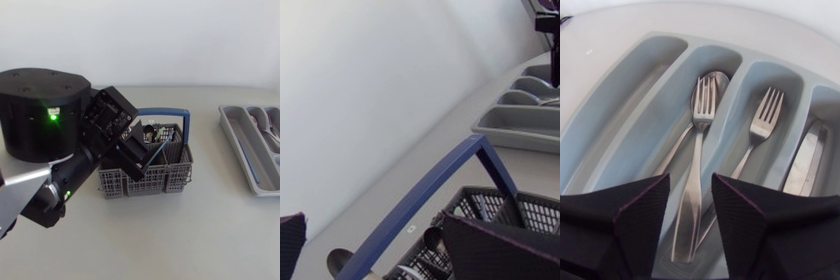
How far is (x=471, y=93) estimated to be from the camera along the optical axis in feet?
3.030

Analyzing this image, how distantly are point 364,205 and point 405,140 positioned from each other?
0.785 ft

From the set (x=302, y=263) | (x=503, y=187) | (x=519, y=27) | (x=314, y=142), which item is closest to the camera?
(x=503, y=187)

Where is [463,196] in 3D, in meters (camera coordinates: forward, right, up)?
(0.343, 0.057, -0.072)

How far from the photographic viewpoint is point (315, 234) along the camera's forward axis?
27.34 inches

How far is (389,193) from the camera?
674mm

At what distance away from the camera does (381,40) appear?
76.4cm

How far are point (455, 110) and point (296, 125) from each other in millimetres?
488

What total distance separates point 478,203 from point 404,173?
0.391m

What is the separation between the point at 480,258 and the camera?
0.255 feet

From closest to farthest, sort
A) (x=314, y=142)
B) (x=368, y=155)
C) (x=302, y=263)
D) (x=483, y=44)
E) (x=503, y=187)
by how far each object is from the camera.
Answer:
(x=503, y=187) < (x=302, y=263) < (x=314, y=142) < (x=368, y=155) < (x=483, y=44)

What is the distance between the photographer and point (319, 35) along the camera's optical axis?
667 millimetres

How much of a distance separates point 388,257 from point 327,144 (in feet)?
1.174

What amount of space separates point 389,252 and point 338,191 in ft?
0.979

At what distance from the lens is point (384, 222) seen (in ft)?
0.655

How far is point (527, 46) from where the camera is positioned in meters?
1.133

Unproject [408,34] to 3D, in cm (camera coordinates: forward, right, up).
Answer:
(81.3, -2.6, 32.8)

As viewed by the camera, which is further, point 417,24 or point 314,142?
point 417,24

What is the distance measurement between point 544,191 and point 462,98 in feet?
1.861

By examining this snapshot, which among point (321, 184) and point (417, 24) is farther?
point (417, 24)

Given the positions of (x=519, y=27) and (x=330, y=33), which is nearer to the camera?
(x=330, y=33)

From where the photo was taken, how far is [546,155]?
0.481 m

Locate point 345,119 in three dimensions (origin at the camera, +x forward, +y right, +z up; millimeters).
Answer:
(724, -199, 57)
